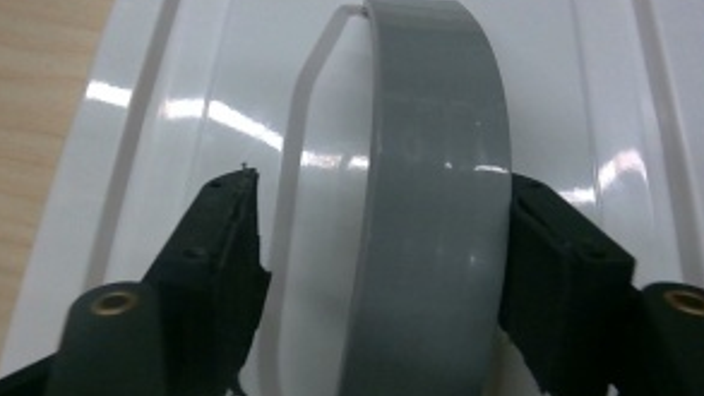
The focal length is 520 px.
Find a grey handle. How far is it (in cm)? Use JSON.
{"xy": [431, 200], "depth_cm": 7.5}
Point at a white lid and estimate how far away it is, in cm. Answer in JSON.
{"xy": [179, 68], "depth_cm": 15.1}
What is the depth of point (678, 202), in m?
0.125
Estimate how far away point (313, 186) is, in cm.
13.1
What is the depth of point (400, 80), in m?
0.091
